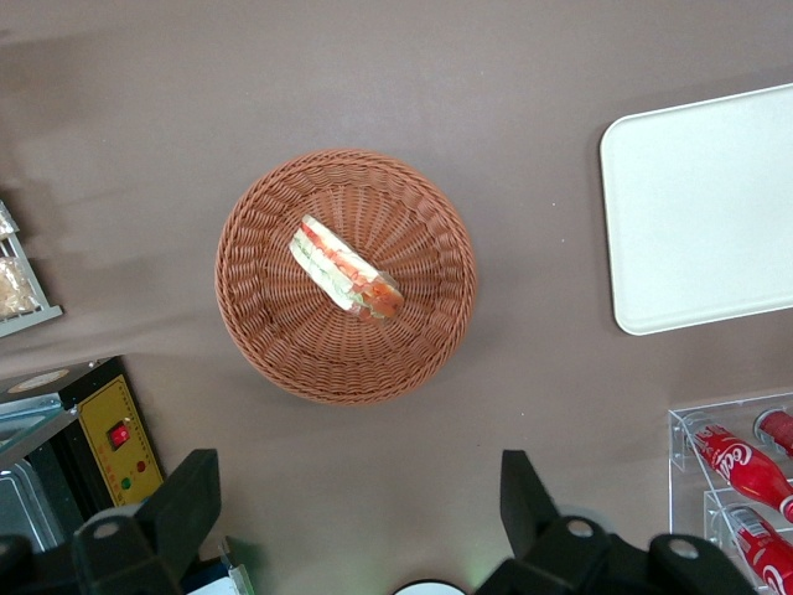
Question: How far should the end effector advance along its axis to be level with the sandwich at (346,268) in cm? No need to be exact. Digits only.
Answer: 32

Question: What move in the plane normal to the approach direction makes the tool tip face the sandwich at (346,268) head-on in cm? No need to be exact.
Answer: 4 to the left and 3 up

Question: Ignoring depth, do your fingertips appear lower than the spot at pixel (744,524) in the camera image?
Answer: no

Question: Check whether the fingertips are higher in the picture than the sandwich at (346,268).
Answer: no

